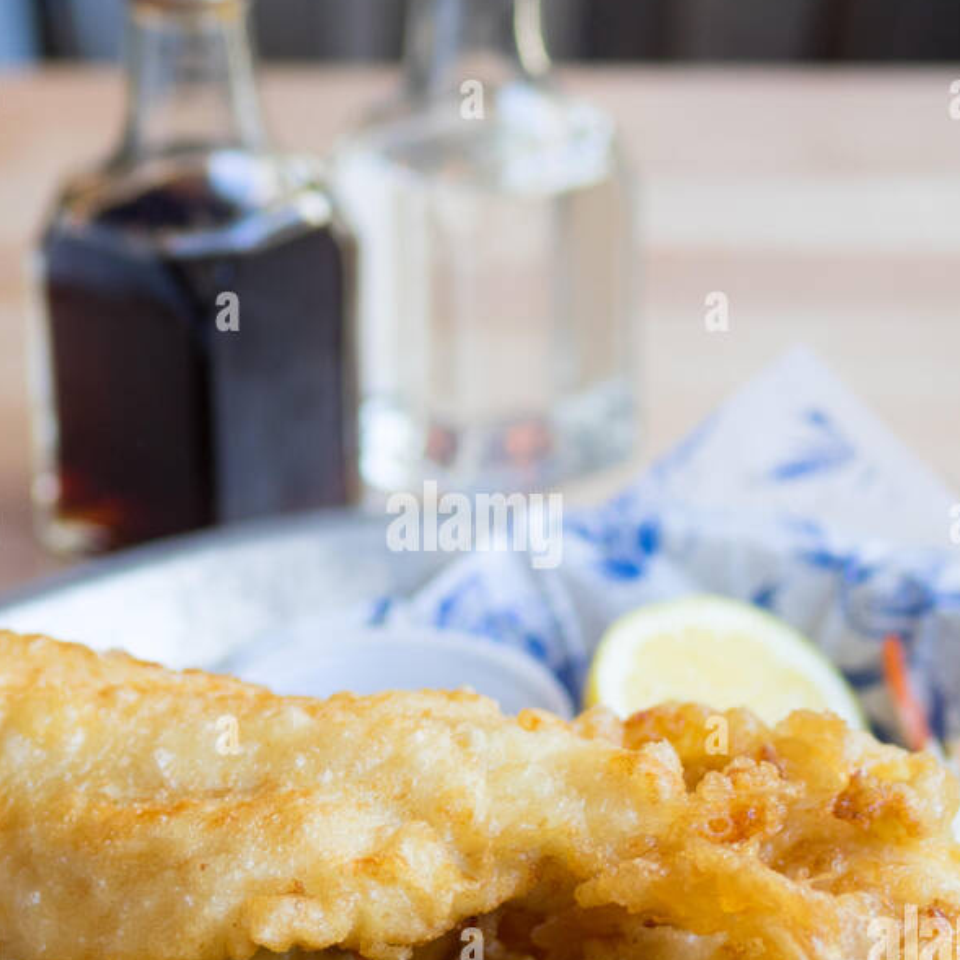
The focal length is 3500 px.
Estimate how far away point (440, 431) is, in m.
0.884
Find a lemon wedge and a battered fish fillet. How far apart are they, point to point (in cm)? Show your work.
Lemon wedge: at (714, 660), depth ≈ 69.7 cm
Battered fish fillet: at (149, 788), depth ≈ 59.0 cm
Difference across the image ≈ 10.5 cm
Depth difference = 69.7 - 59.0 = 10.7 cm
Straight-line distance = √(difference across the image² + depth difference²) = √(10.5² + 10.7²) = 15.0 cm
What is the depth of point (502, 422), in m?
0.885
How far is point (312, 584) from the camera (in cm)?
73.4
